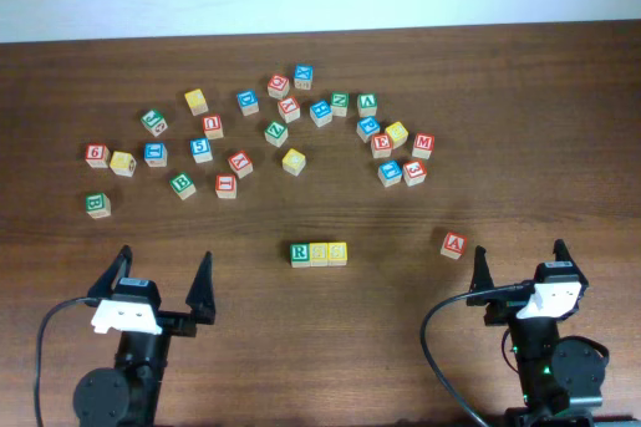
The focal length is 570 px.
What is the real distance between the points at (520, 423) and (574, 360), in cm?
11.4
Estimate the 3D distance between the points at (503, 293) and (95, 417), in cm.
48.3
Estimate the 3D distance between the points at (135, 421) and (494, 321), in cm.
45.4
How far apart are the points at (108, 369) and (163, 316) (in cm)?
13.6
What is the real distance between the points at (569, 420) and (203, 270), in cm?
48.4
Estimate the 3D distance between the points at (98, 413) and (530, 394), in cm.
47.9
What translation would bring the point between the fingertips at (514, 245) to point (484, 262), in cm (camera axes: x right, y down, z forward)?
-5.0, 1.9, -3.1
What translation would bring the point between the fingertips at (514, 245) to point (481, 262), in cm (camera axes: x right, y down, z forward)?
-5.4, 1.9, -3.0
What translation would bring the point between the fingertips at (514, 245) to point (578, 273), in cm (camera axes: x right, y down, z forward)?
6.3, 3.1, -5.0
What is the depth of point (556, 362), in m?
0.601
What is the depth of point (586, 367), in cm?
59.8
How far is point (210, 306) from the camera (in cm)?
70.7
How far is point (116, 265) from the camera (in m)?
0.700
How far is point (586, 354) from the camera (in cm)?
60.5
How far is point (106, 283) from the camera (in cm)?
68.1
